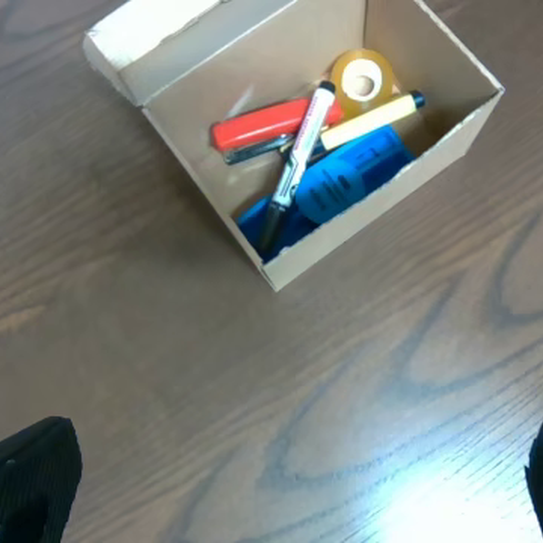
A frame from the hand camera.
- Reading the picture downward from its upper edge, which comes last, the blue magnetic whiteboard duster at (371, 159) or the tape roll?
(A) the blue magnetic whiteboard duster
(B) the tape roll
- (A) the blue magnetic whiteboard duster
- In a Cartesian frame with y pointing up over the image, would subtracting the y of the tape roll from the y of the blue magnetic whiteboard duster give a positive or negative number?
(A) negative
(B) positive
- (A) negative
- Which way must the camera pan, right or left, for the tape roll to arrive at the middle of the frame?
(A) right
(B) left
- (A) right
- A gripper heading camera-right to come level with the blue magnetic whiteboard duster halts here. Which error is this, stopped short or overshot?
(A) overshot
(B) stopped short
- (B) stopped short
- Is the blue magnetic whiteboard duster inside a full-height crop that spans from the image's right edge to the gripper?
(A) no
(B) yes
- (B) yes
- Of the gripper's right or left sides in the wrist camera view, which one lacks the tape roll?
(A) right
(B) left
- (B) left
